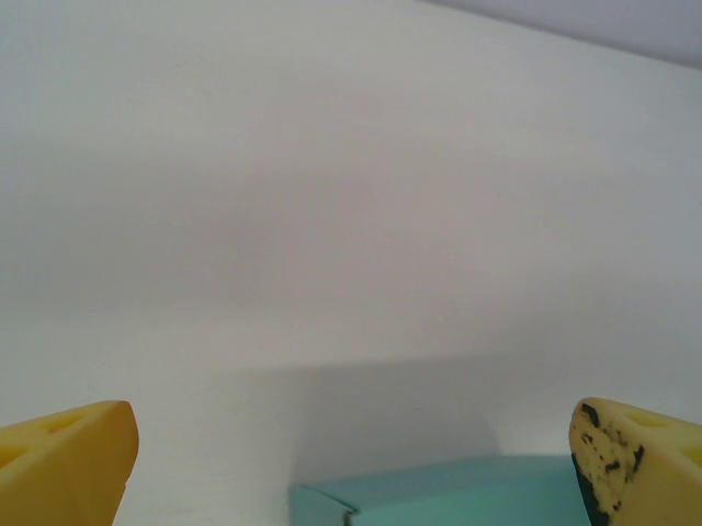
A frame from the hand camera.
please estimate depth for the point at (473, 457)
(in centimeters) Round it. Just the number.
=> 29
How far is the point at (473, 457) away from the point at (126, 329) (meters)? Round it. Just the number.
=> 0.24
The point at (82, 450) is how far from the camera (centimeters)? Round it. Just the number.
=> 8
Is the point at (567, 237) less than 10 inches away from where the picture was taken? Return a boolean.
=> false
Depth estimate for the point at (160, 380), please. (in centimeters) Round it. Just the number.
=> 25
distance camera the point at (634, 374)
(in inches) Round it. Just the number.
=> 14
